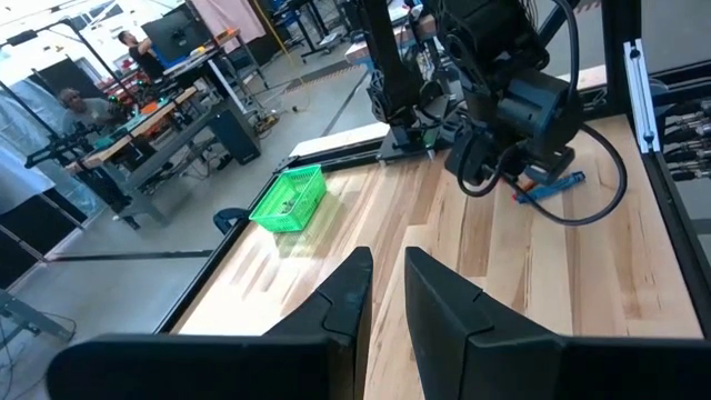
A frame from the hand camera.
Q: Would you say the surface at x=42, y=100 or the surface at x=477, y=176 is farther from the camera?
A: the surface at x=42, y=100
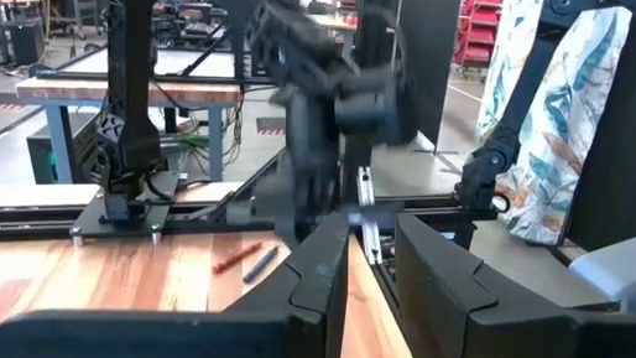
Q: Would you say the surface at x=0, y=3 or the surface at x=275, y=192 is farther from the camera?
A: the surface at x=0, y=3
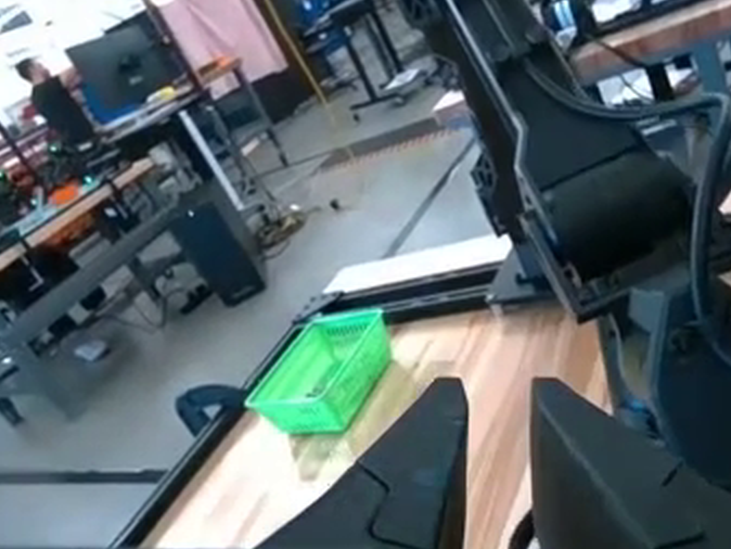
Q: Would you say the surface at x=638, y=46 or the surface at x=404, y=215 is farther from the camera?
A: the surface at x=404, y=215
